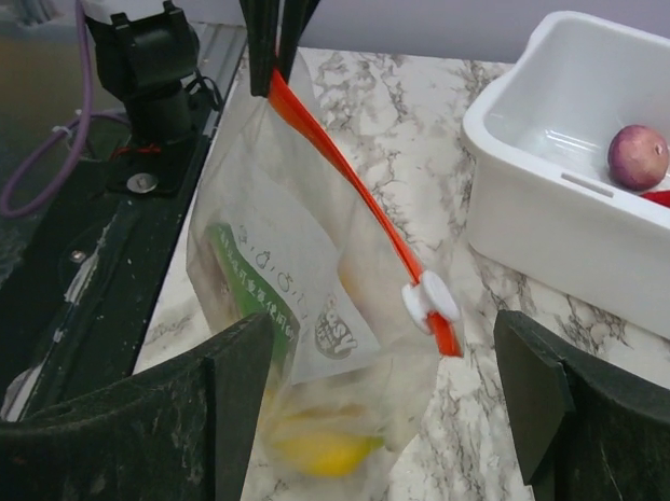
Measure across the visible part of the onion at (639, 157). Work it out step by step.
Physical size ≈ 6.6 cm
Edges: (607, 157), (668, 157)
Size in pixels = 668 - 607 = 61 px
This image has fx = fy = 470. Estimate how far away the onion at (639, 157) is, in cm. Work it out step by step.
Distance from the camera = focal length · physical size / size in pixels = 470 · 6.6 / 61 = 50.9 cm
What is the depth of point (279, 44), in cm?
17.6
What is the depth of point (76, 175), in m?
0.483
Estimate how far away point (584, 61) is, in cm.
55.2
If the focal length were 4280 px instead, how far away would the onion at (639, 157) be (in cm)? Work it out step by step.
Distance from the camera = focal length · physical size / size in pixels = 4280 · 6.6 / 61 = 463.1 cm
